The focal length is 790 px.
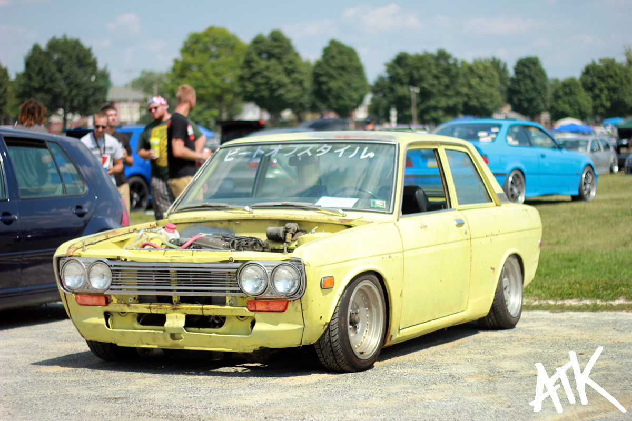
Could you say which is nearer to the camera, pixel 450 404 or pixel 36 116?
pixel 450 404

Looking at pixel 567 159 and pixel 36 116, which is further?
pixel 567 159

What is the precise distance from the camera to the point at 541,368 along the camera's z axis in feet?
16.1

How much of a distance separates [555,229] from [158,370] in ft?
27.9

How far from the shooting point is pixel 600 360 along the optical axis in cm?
516

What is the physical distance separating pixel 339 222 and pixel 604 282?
4437 millimetres

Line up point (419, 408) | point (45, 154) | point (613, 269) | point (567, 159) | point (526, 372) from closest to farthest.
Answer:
point (419, 408), point (526, 372), point (45, 154), point (613, 269), point (567, 159)

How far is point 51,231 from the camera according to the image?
6.85 meters

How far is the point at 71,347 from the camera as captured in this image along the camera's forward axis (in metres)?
5.90

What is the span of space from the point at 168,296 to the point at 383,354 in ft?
5.43

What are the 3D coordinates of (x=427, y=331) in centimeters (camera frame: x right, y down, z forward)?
(77, 83, 546)

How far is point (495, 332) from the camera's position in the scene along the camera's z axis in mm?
6375

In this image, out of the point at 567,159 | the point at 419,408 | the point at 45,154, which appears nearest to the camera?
the point at 419,408

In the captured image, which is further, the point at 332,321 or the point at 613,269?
the point at 613,269

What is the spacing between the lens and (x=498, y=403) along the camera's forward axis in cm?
410

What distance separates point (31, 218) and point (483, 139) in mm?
9818

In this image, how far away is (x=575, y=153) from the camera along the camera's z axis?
16.8 m

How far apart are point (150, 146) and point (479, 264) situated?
470cm

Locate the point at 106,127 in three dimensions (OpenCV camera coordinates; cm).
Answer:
(-253, -100, 959)

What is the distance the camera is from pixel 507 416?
3.88m

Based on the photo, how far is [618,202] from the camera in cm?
1595

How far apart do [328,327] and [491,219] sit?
7.32 ft

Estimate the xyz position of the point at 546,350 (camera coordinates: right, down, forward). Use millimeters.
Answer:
(1596, 972, 5504)
